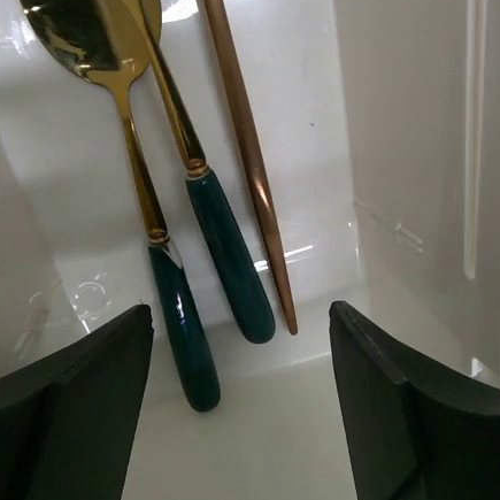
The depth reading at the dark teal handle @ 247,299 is 7 in.
